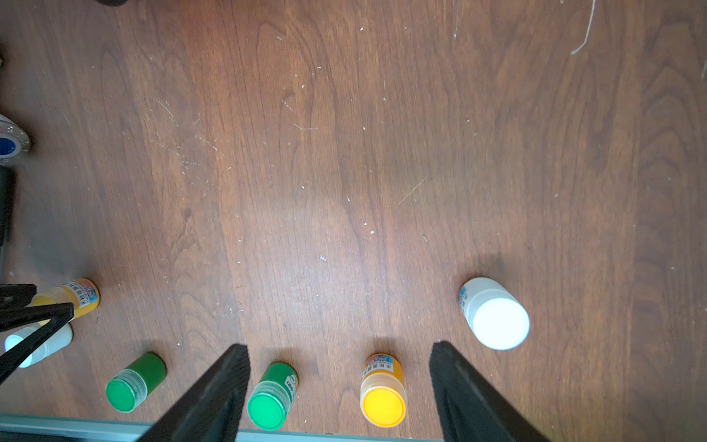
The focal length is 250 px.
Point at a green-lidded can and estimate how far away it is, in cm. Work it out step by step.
Position in the image: (271, 399)
Edge pixels: (254, 388), (291, 404)
Apparent size = √((291 − 254)² + (404 − 388)²) = 40 px
Real size ≈ 3.2 cm
Depth = focal length × real size / apparent size = 250 × 3.2 / 40 = 20.0 cm
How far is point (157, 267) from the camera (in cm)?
23.5
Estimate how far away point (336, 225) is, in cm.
19.8
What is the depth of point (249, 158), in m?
0.203
